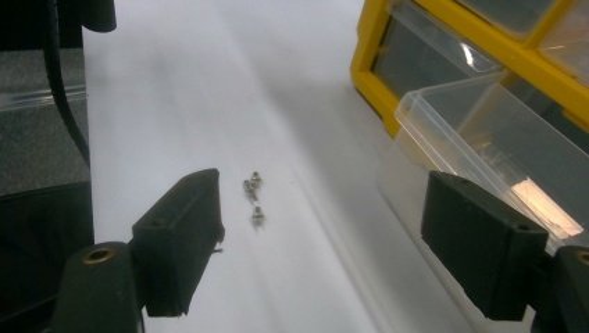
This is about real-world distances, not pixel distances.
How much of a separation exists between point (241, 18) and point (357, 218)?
0.314m

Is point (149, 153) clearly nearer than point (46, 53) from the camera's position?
Yes

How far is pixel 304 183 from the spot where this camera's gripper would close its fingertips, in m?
0.136

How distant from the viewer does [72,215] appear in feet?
0.911

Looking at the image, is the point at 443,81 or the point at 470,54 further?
the point at 443,81

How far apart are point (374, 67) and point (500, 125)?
14.8cm

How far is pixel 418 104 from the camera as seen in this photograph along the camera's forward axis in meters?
0.160

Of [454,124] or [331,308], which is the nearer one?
[331,308]

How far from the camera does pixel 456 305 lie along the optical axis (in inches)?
7.94

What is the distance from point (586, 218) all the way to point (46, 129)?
51.82 inches

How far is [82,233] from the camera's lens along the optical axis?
0.883 feet

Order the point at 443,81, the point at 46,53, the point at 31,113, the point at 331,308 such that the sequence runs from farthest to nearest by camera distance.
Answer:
the point at 31,113 > the point at 46,53 > the point at 443,81 > the point at 331,308

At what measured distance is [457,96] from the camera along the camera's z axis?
186 mm

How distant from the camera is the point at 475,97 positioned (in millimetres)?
196

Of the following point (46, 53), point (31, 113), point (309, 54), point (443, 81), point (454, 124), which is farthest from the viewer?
point (31, 113)

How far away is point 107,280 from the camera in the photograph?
56mm

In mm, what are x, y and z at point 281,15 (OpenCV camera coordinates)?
(-18, -211, 422)

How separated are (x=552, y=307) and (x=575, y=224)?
150 mm

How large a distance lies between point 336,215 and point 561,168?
5.50 inches

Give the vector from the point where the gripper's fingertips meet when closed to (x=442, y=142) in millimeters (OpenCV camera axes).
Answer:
(65, -19, 38)

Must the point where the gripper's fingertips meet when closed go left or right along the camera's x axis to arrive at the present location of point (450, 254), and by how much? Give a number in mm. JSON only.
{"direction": "right", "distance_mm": 36}

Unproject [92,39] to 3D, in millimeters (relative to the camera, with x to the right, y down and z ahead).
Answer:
(-220, -139, 327)

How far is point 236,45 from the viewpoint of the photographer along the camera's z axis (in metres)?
0.361

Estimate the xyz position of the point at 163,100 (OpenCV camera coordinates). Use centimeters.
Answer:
(-12.4, -6.3, 28.5)

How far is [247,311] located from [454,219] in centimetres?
14.2

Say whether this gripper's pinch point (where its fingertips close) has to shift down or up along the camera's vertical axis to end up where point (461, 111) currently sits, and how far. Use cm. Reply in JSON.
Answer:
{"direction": "up", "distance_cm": 4.3}

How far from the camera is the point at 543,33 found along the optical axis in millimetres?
174
